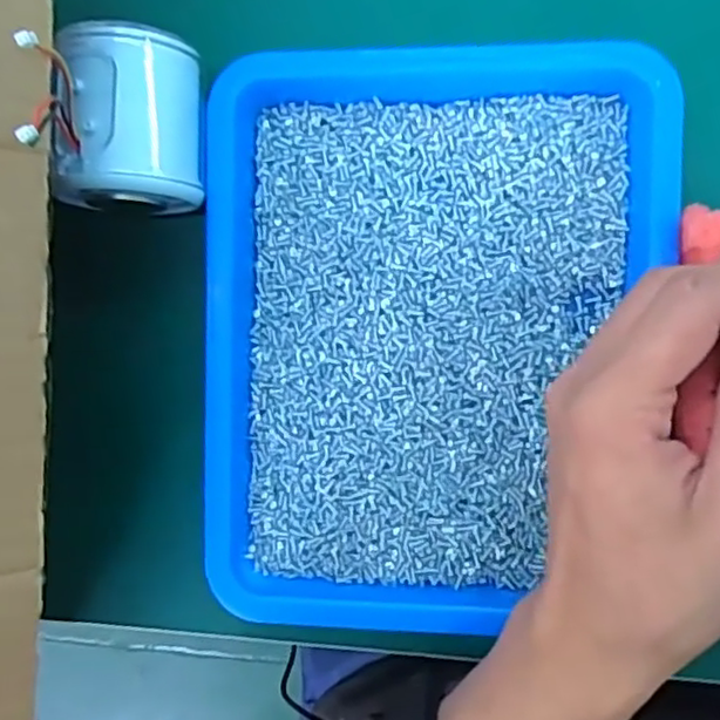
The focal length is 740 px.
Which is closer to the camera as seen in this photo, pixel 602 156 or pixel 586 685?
pixel 586 685

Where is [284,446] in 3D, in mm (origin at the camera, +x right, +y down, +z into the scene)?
(-30, 34, 298)

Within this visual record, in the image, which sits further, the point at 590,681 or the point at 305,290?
the point at 305,290

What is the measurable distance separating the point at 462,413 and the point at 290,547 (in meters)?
0.09

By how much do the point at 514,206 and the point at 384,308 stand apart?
6.4cm

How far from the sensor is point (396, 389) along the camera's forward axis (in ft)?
0.96

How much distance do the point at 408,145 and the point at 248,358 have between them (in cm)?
10.6

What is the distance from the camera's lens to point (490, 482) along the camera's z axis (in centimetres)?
28.8

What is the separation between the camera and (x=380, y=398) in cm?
29.4

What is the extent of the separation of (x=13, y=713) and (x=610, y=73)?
0.951 ft

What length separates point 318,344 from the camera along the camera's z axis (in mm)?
298

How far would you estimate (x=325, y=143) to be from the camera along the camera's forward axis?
296 mm

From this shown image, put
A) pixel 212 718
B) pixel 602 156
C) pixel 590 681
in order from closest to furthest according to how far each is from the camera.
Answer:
pixel 590 681
pixel 602 156
pixel 212 718

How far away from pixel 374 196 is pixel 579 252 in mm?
83

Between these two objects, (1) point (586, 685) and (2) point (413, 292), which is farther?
(2) point (413, 292)

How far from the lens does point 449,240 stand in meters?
0.29

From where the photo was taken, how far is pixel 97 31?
0.26m

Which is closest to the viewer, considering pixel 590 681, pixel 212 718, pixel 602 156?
pixel 590 681

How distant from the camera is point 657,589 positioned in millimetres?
196

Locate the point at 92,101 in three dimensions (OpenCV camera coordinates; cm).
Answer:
(-9.3, -9.0, 25.8)

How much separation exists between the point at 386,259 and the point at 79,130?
12.1 cm

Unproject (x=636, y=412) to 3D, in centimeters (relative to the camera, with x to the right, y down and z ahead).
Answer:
(7.0, 1.3, 18.9)

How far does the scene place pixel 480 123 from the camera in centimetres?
28.6
